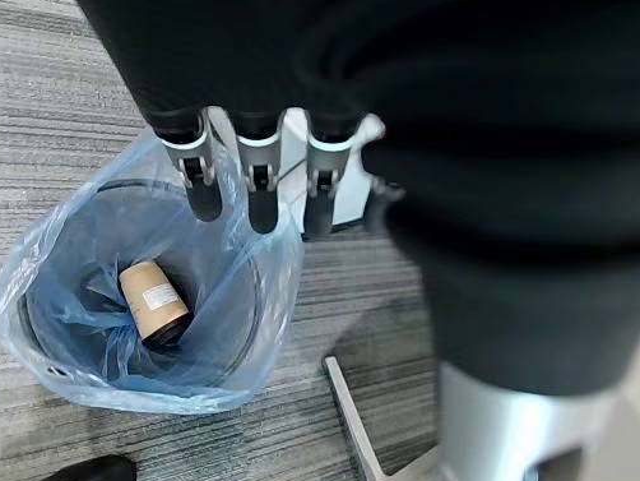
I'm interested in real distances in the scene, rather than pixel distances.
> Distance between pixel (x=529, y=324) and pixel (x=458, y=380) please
0.020 meters
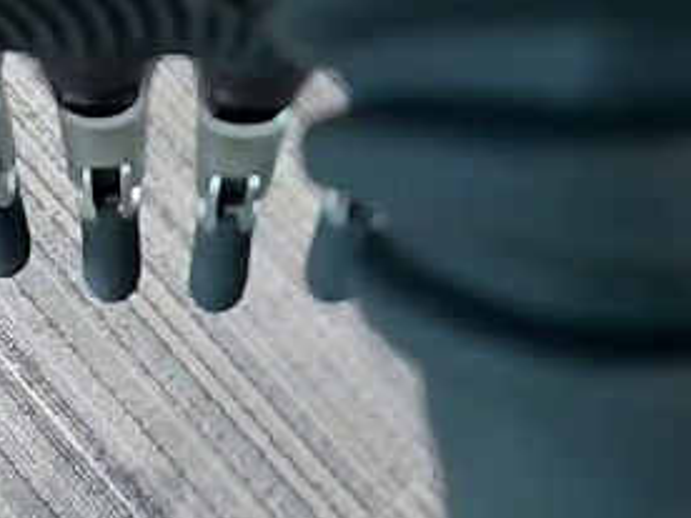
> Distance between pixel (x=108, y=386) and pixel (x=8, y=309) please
0.077 meters
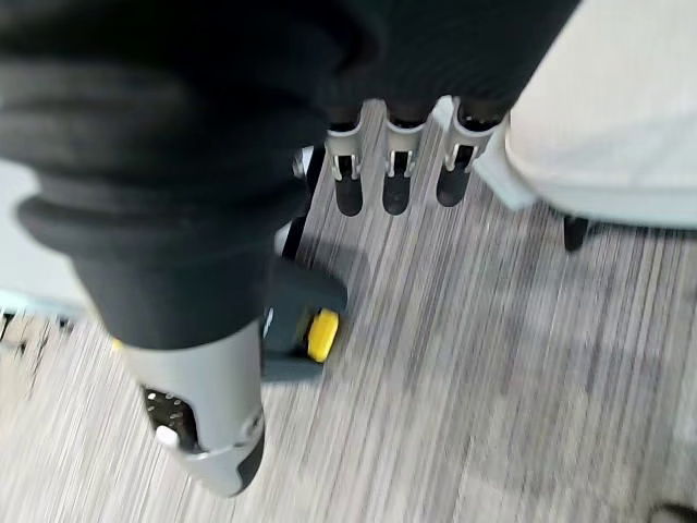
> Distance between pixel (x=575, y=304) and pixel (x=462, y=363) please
0.209 meters
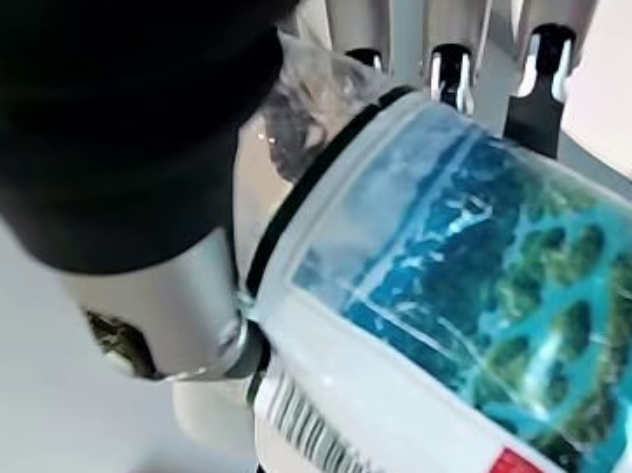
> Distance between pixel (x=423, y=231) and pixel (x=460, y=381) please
0.024 meters
